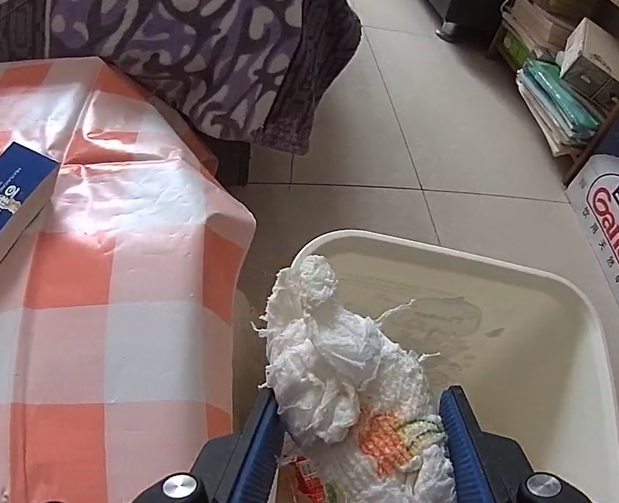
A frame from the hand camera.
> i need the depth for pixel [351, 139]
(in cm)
Roughly 75.4 cm from the viewpoint.
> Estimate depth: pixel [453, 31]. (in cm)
About 105.7 cm from the camera.
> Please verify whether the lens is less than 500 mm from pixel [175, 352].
yes
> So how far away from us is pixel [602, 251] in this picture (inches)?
It's roughly 26.3 in from the lens.
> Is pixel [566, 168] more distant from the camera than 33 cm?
yes
